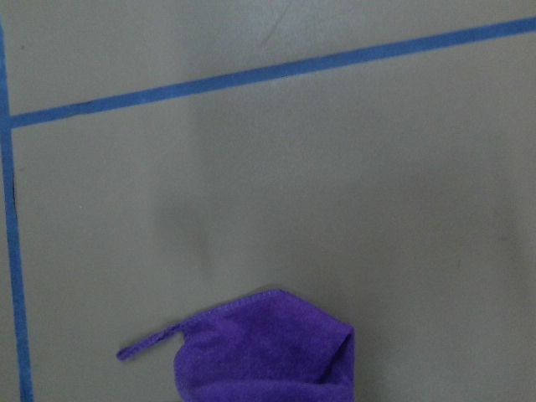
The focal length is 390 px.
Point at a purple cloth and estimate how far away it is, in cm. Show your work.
Location: (266, 347)
Endpoints: (132, 345), (353, 345)
Apparent span = 353 - 132 = 221 px
Real span ~ 15.2 cm
Distance from the camera = focal length * real span / apparent span = 390 * 15.2 / 221 = 26.8 cm
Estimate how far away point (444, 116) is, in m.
0.260
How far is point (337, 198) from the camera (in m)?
0.265
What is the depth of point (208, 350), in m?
0.260
